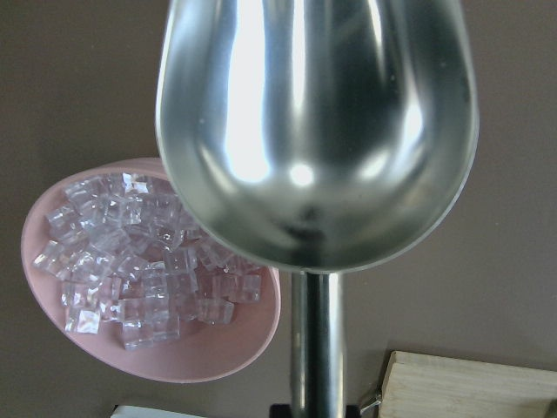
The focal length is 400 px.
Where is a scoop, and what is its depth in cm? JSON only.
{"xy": [318, 121], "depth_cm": 13.0}
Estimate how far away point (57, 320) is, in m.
0.327
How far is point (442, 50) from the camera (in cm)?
13.1
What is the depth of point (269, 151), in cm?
13.1
